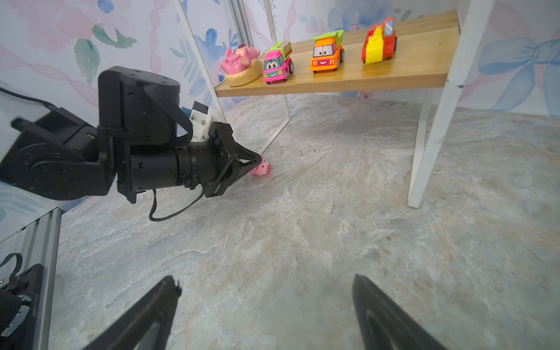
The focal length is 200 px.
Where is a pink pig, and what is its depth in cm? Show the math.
Position in the image: (238, 60)
Endpoints: (224, 70), (250, 46)
Size in the image = √((250 − 224)² + (70 − 46)²) = 35 px
Physical size ≈ 4.7 cm
Distance from the camera = focal length × physical size ÷ size in the image = 200 × 4.7 ÷ 35 = 26.9 cm
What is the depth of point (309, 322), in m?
0.198
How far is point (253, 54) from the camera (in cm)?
27.7
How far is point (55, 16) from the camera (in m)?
0.413
